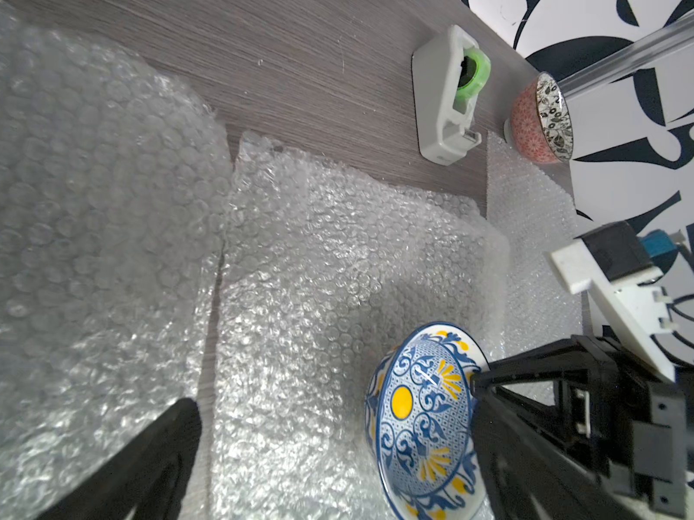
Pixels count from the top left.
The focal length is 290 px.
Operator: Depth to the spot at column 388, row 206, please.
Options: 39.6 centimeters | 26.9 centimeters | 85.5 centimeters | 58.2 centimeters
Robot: 26.9 centimeters
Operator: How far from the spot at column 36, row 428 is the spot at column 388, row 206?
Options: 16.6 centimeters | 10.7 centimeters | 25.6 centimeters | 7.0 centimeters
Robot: 25.6 centimeters
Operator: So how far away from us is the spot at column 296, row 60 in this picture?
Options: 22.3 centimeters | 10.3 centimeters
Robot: 22.3 centimeters
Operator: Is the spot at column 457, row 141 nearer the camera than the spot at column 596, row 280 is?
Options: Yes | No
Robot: No
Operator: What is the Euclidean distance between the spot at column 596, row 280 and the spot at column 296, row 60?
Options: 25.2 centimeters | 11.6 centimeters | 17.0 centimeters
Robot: 25.2 centimeters
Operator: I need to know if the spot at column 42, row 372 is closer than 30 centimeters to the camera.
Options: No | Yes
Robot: Yes
